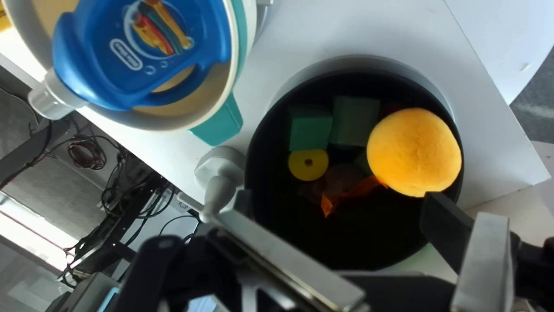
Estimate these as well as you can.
<question>From the blue bottle at pixel <156, 56>, how far is the orange ball at pixel <413, 151>? Roughly is fine. Answer in a sentence.</question>
<answer>My estimate is 168 mm.</answer>
<question>From the grey faucet at pixel <221, 173>, how far is point <410, 251>? Roughly is fine. Answer in a sentence.</question>
<answer>My estimate is 182 mm.</answer>
<question>From point <121, 99>, how far is point <245, 283>? Roughly is fine. Answer in a sentence.</question>
<answer>My estimate is 129 mm.</answer>
<question>From point <41, 266>, how far is point <370, 178>? Roughly is fine. Answer in a sentence.</question>
<answer>My estimate is 3566 mm.</answer>
